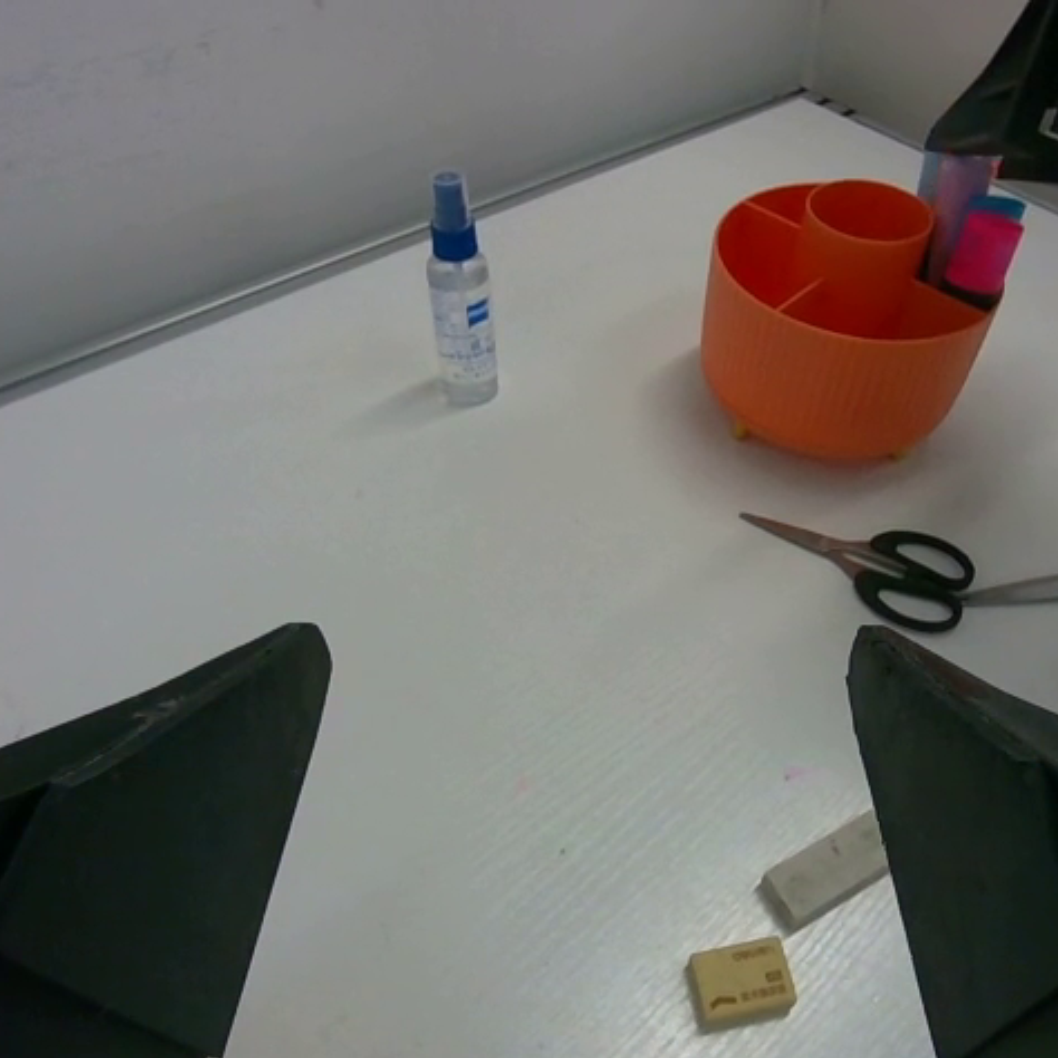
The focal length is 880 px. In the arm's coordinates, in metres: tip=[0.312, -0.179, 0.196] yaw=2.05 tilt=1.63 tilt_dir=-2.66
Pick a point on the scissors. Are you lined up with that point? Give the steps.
Scissors: pixel (876, 563)
Spot straight below the gripper: (588, 995)
Gap right in the image ~ 0.138 m
Gap up in the image ~ 0.196 m
Image right, in the arm's axes = (cos(yaw), sin(yaw)) = (cos(2.05), sin(2.05)) = (-0.461, 0.887)
Image up, in the arm's axes = (-sin(yaw), cos(yaw)) = (-0.887, -0.461)
Move = gap right * image right + gap up * image up = 0.138 * (-0.461, 0.887) + 0.196 * (-0.887, -0.461) = (-0.237, 0.032) m
Target = tip + move = (0.312, -0.179) + (-0.237, 0.032) = (0.075, -0.147) m
Length of the move = sqrt((-0.237)**2 + 0.032**2) = 0.239 m
Lined up (within 0.02 m)? 0.239 >= 0.02, so no
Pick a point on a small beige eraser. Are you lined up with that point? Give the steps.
Small beige eraser: pixel (742, 983)
Spot straight below the gripper: (588, 995)
Gap right in the image ~ 0.053 m
Gap up in the image ~ 0.002 m
Image right, in the arm's axes = (cos(yaw), sin(yaw)) = (cos(2.05), sin(2.05)) = (-0.461, 0.887)
Image up, in the arm's axes = (-sin(yaw), cos(yaw)) = (-0.887, -0.461)
Move = gap right * image right + gap up * image up = 0.053 * (-0.461, 0.887) + 0.002 * (-0.887, -0.461) = (-0.026, 0.046) m
Target = tip + move = (0.312, -0.179) + (-0.026, 0.046) = (0.286, -0.133) m
Length of the move = sqrt((-0.026)**2 + 0.046**2) = 0.053 m
Lined up (within 0.02 m)? 0.053 >= 0.02, so no
